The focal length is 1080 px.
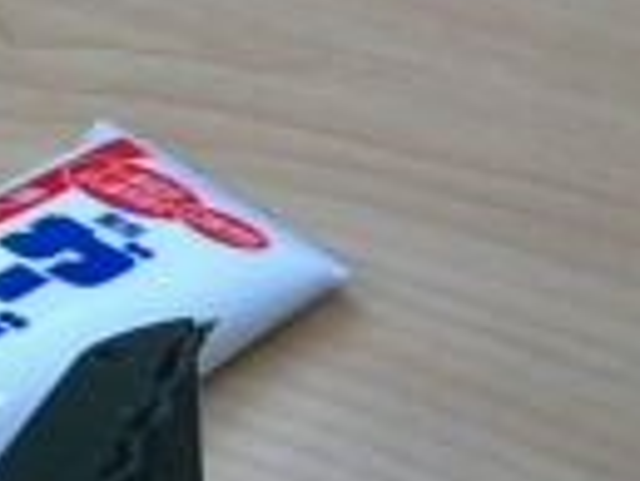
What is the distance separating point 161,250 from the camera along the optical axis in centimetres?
17.2

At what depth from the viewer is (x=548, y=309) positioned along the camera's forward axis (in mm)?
180

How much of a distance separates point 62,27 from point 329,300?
0.099 metres

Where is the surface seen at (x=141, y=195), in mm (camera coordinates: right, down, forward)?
(-29, -7, 182)

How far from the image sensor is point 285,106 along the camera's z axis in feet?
0.720

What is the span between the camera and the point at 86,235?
17.4cm

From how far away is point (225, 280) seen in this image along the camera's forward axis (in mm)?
170

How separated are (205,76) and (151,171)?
0.044m

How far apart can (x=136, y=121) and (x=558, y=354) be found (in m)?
0.098

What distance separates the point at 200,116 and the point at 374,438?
3.27 inches

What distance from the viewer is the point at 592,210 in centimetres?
19.3

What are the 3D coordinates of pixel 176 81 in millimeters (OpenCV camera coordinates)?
(-29, -32, 227)

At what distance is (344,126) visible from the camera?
0.700 feet

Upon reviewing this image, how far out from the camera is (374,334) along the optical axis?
18.0cm

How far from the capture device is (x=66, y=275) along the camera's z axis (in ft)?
0.546

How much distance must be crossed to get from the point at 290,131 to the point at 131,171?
3.8 cm

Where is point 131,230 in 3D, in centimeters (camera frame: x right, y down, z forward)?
(-3.0, -0.1, 17.5)
